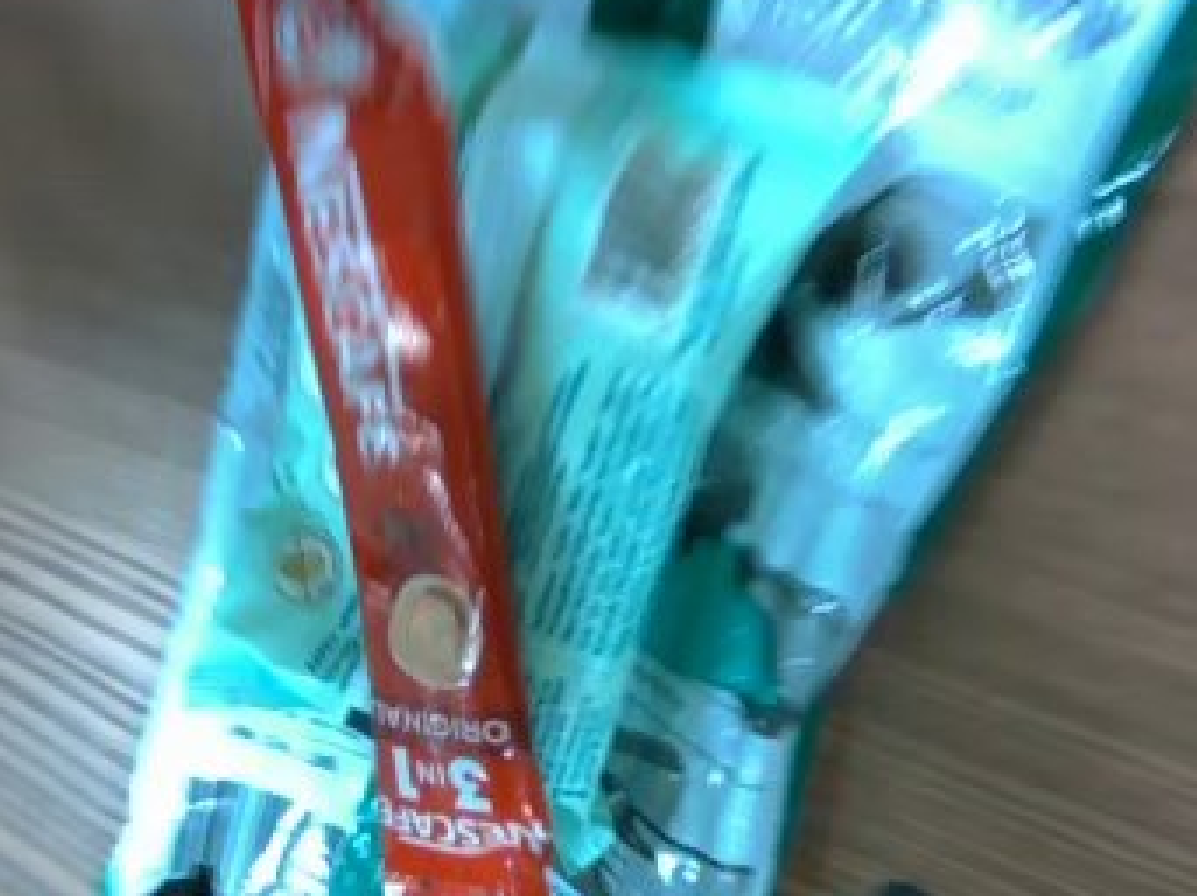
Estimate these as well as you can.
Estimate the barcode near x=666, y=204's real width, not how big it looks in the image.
Looks like 0.014 m.

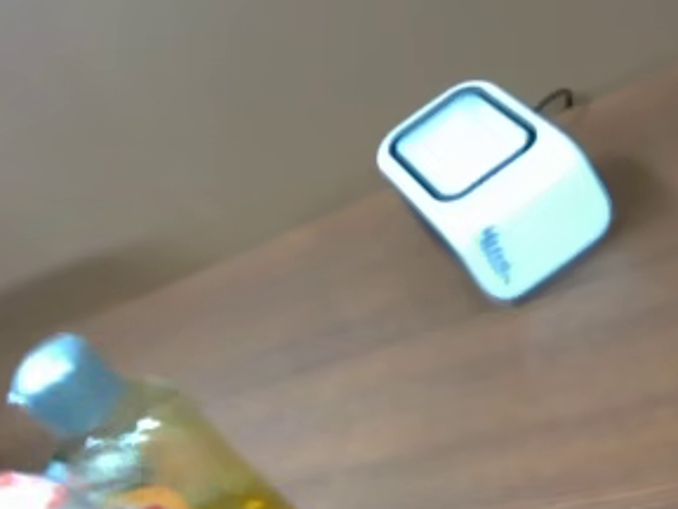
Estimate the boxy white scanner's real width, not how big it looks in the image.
Looks like 0.090 m.

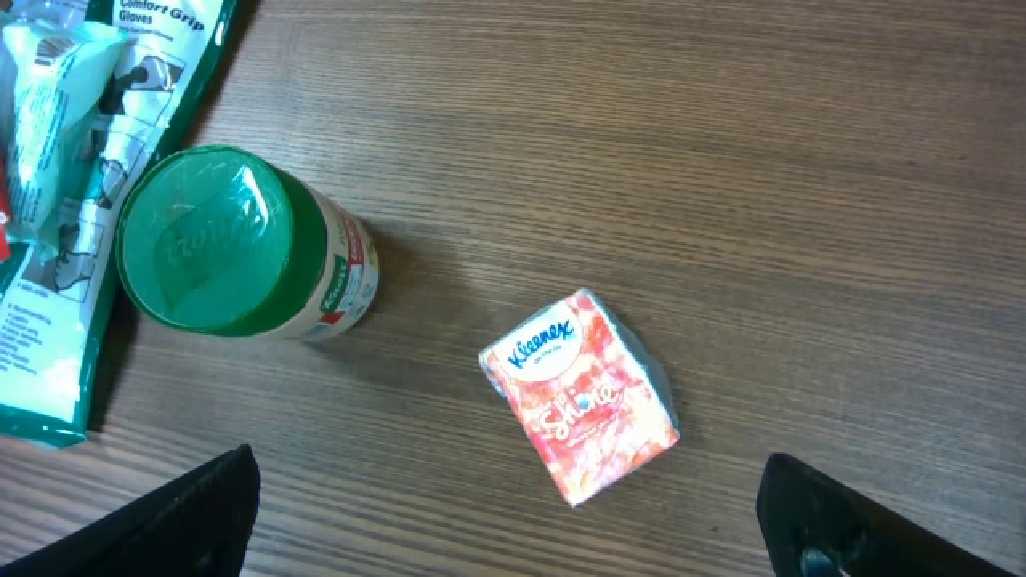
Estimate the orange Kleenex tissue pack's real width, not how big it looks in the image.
Looks like 0.058 m.

